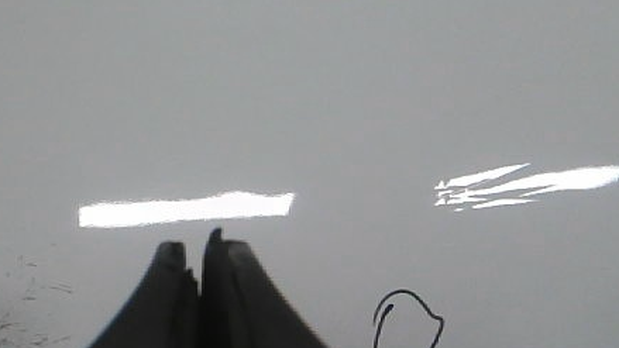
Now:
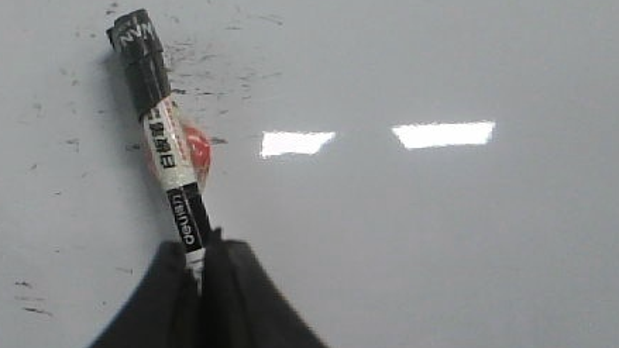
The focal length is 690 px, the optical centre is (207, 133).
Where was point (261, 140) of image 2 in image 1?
out of view
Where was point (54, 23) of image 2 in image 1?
out of view
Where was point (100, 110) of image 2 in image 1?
out of view
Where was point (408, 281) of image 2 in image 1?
out of view
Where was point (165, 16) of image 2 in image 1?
out of view
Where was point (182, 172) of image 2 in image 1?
out of view
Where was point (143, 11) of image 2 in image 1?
out of view
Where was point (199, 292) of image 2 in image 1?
on the gripper
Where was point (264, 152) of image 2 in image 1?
out of view
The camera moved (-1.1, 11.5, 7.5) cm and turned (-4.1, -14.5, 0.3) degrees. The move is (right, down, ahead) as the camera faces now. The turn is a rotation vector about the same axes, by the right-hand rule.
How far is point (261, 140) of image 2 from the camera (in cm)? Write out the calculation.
Same point in image 1: out of view, so can't triangulate
Depth by eye ≈ 32.8 cm
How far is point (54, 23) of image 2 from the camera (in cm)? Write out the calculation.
Same point in image 1: out of view, so can't triangulate
Depth by eye ≈ 33.5 cm
